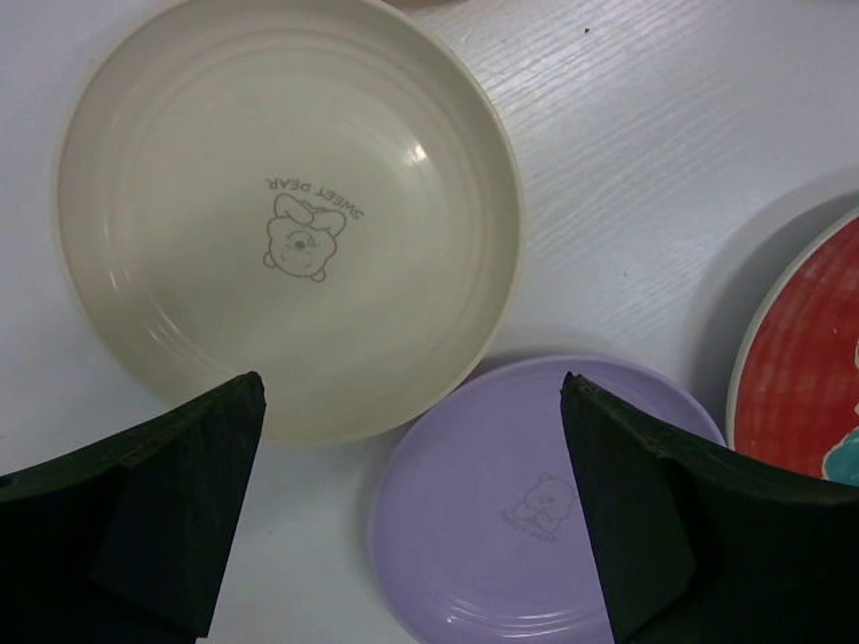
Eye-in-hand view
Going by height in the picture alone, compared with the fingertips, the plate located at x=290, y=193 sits higher.
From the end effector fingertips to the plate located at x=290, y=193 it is 5.2 in.
